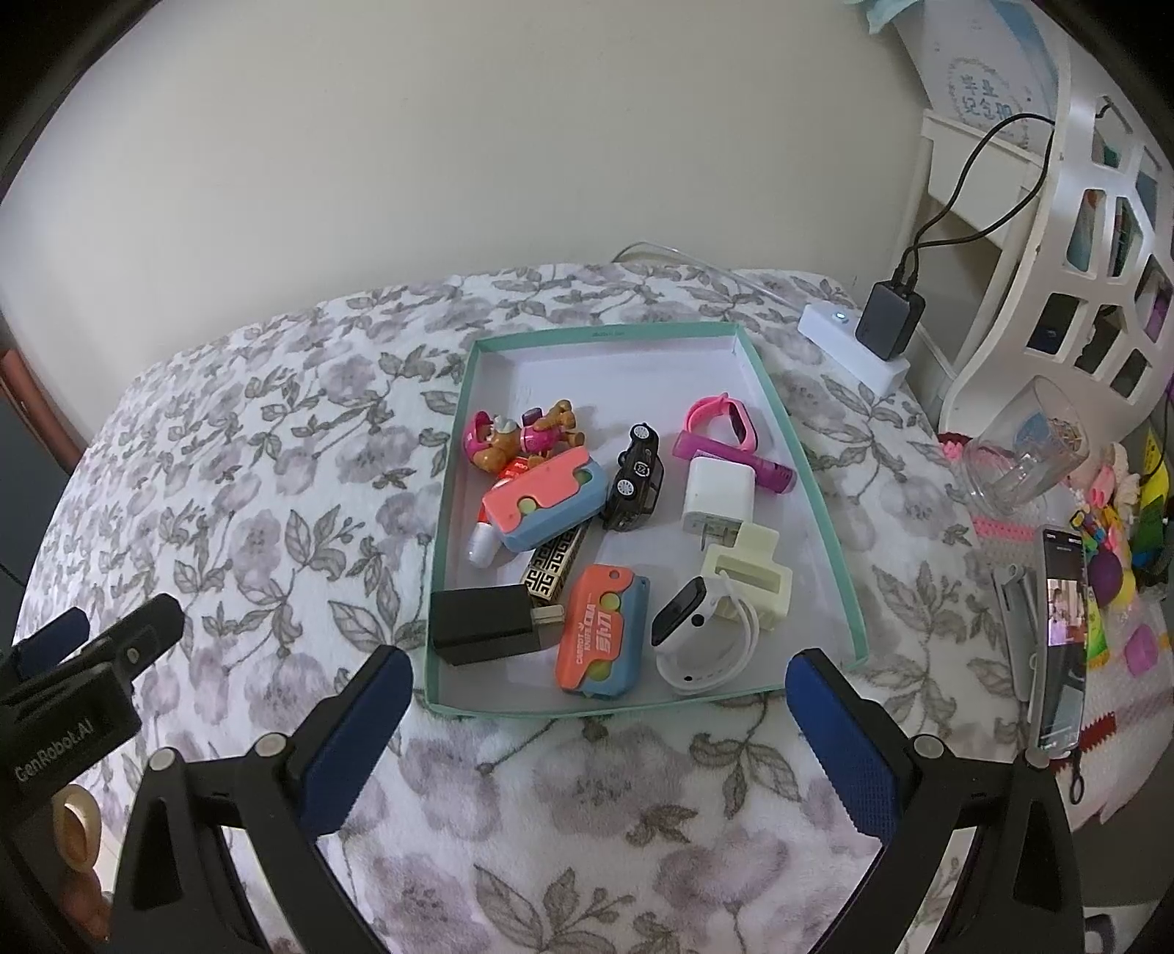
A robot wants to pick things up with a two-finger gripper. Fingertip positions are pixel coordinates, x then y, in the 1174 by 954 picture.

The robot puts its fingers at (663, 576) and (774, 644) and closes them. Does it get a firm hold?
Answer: Yes

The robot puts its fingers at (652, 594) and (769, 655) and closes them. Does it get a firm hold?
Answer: Yes

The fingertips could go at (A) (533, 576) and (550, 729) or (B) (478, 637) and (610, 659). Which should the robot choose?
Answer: A

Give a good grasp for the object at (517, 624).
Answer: [[533, 586], [555, 716]]

